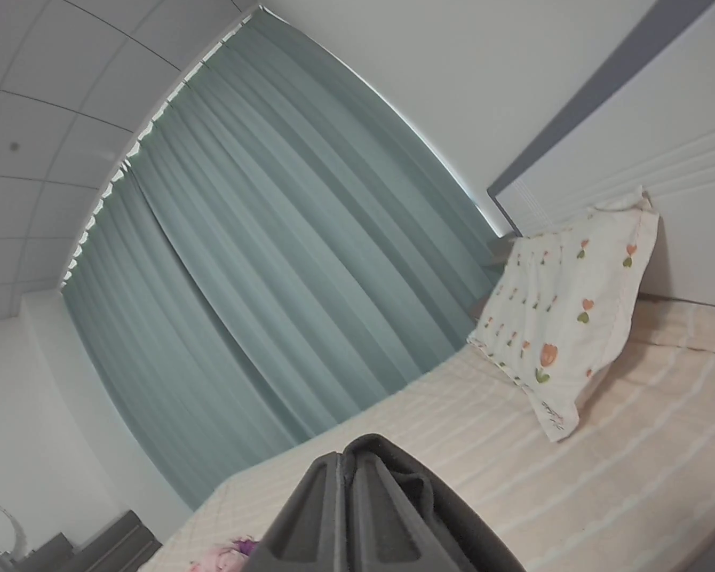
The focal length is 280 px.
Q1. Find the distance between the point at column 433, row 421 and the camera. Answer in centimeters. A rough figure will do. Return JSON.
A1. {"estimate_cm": 71}

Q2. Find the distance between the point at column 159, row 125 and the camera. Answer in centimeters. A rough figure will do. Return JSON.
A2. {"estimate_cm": 166}

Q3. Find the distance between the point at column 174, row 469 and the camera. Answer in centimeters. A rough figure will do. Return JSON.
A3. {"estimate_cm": 185}

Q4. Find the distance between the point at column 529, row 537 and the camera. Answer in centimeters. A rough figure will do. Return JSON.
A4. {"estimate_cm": 25}

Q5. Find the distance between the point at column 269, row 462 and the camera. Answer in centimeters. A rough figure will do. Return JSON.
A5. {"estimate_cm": 123}

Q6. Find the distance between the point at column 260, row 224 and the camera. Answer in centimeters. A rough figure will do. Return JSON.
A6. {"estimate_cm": 154}

